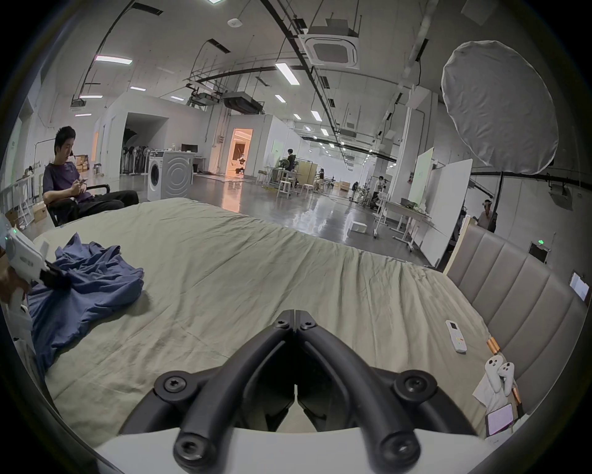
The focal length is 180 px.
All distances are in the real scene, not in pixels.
Prompt: Distance from the spot at (324, 271) to the spot at (265, 255)?
Response: approx. 22.2 cm

Prompt: Compute the depth of the spot at (324, 271) in camera coordinates.
Response: approx. 61.3 cm

Prompt: What's the distance to the spot at (209, 97) from the camera position?
Response: approx. 509.0 cm

Prompt: What depth would a depth sensor at the camera report for the spot at (265, 255)?
Response: approx. 63.2 cm

